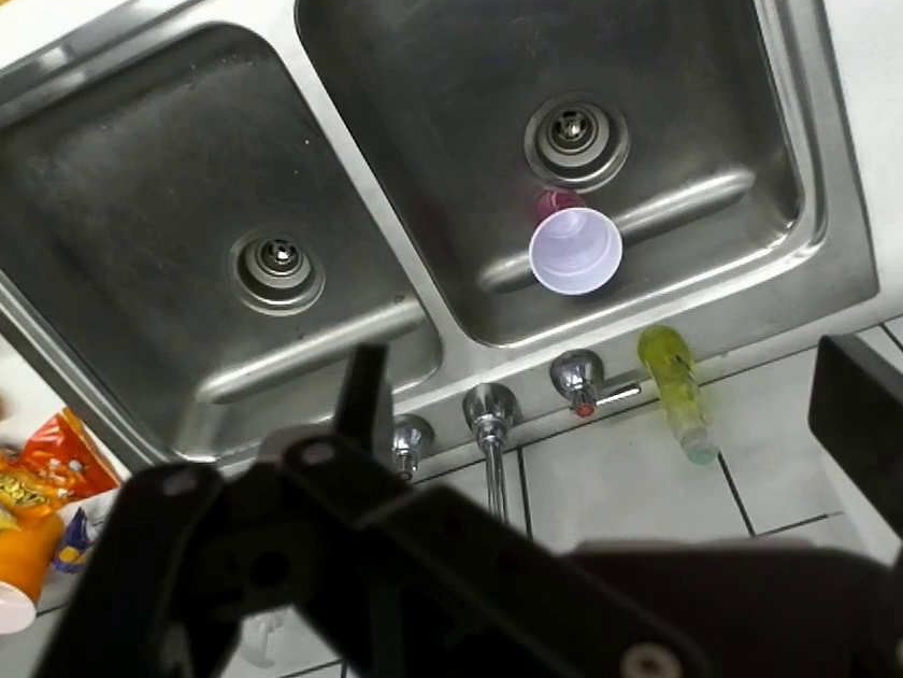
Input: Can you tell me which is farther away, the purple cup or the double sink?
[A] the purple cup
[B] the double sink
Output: [A] the purple cup
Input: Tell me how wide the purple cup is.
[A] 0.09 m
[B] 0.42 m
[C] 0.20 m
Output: [A] 0.09 m
